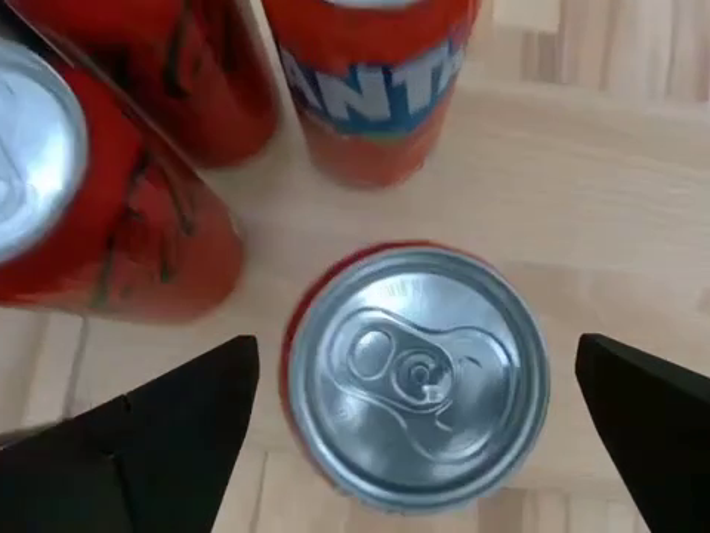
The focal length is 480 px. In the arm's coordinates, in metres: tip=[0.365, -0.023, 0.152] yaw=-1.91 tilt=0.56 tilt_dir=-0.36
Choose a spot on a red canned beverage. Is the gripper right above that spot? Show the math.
Red canned beverage: pixel (370, 51)
Spot straight below the gripper: (423, 351)
Gap right in the image ≈ -0.012 m
Gap up in the image ≈ 0.076 m
Image right, in the arm's axes = (cos(yaw), sin(yaw)) = (cos(-1.91), sin(-1.91)) = (-0.333, -0.943)
Image up, in the arm's axes = (-sin(yaw), cos(yaw)) = (0.943, -0.333)
Move = gap right × image right + gap up × image up = -0.012 × (-0.333, -0.943) + 0.076 × (0.943, -0.333) = (0.076, -0.014) m
New position = tip + move = (0.365, -0.023) + (0.076, -0.014) = (0.441, -0.037) m
Length of the move = √(0.076² + (-0.014)²) = 0.077 m
Lined up (within 0.02 m)? 0.077 ≥ 0.02, so no
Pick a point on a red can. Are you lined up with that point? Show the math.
Red can: pixel (172, 46)
Spot straight below the gripper: (423, 351)
Gap right in the image ≈ -0.071 m
Gap up in the image ≈ 0.088 m
Image right, in the arm's axes = (cos(yaw), sin(yaw)) = (cos(-1.91), sin(-1.91)) = (-0.333, -0.943)
Image up, in the arm's axes = (-sin(yaw), cos(yaw)) = (0.943, -0.333)
Move = gap right × image right + gap up × image up = -0.071 × (-0.333, -0.943) + 0.088 × (0.943, -0.333) = (0.107, 0.038) m
New position = tip + move = (0.365, -0.023) + (0.107, 0.038) = (0.472, 0.015) m
Length of the move = √(0.107² + 0.038²) = 0.114 m
Lined up (within 0.02 m)? 0.114 ≥ 0.02, so no
